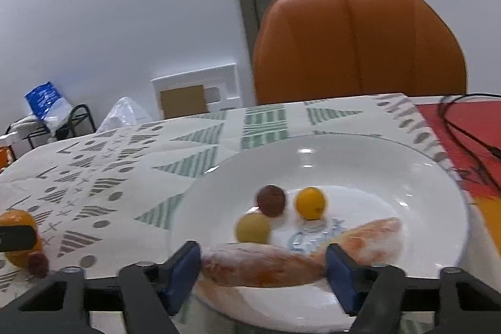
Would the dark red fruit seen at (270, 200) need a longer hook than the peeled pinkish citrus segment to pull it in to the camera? Yes.
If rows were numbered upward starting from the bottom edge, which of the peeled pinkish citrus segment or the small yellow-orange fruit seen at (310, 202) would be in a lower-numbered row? The peeled pinkish citrus segment.
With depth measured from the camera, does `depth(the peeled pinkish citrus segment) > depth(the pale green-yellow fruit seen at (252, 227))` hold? No.
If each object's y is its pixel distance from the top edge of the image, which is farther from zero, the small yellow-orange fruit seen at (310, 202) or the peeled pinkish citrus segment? The peeled pinkish citrus segment.
